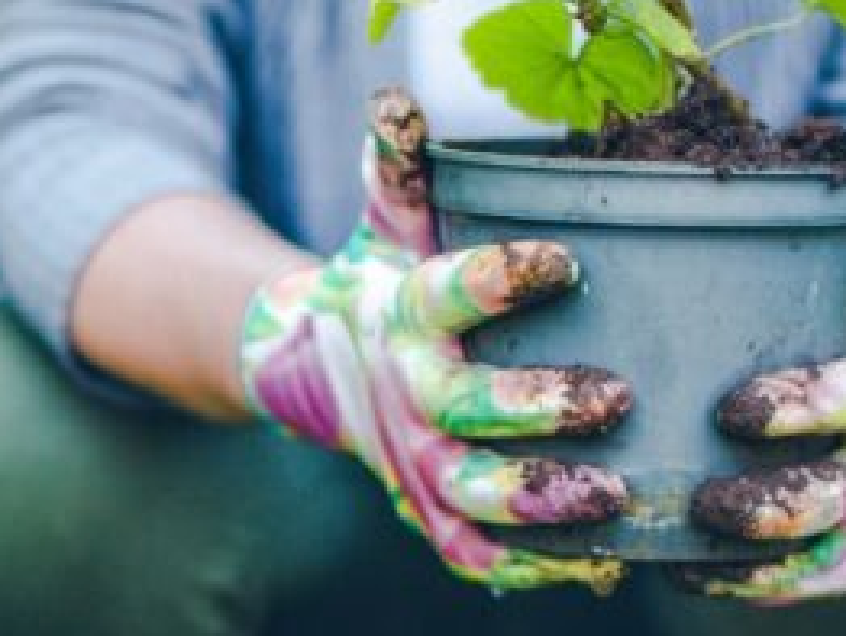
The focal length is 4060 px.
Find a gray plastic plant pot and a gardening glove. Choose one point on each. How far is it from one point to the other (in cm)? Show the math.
Gray plastic plant pot: pixel (670, 308), depth ≈ 119.9 cm
Gardening glove: pixel (424, 382), depth ≈ 122.9 cm
Difference across the image ≈ 7.3 cm
Depth difference = 122.9 - 119.9 = 3.0 cm
Total distance = √(difference across the image² + depth difference²) = √(7.3² + 3.0²) = 7.9 cm
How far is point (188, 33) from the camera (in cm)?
150.9
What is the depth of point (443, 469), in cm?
124.3
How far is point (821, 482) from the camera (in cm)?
121.6
